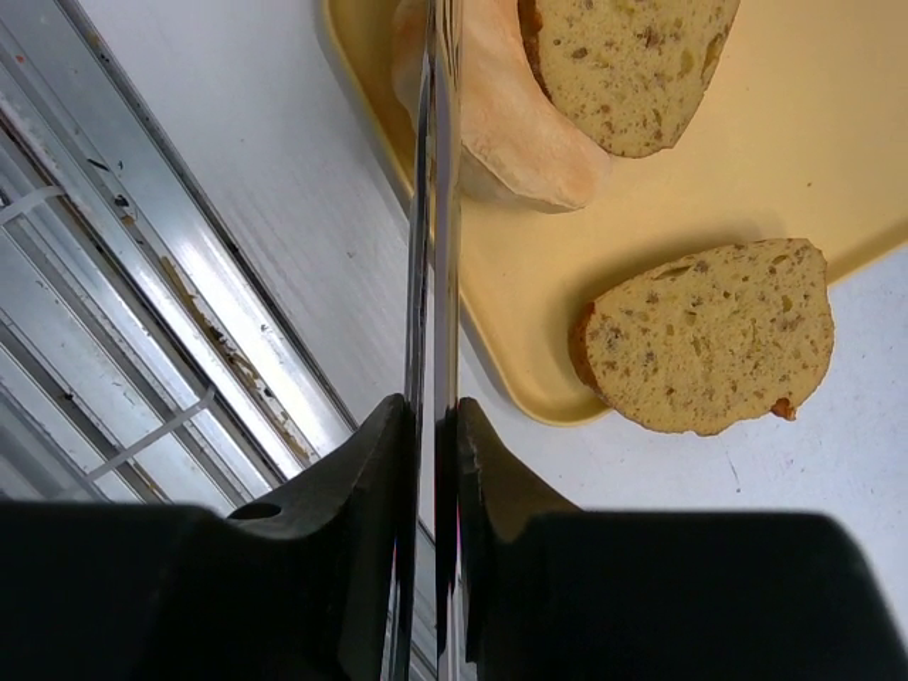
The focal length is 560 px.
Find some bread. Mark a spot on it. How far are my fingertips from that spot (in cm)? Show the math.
Where the fingertips would meet: at (430, 410), depth ≈ 14.9 cm
Bread: at (714, 339), depth ≈ 23.7 cm
Ahead = object depth − fingertip depth = 23.7 − 14.9 = 8.8 cm
Right of the fingertips ≈ 11.8 cm
Down from the fingertips ≈ -2.0 cm
Total distance = √(ahead² + right² + down²) = √(8.8² + 11.8² + (-2.0)²) = 14.9 cm
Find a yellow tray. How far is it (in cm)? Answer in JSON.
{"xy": [792, 149], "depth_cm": 25.5}
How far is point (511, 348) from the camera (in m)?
0.254
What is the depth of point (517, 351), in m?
0.255
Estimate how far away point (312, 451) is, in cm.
25.6
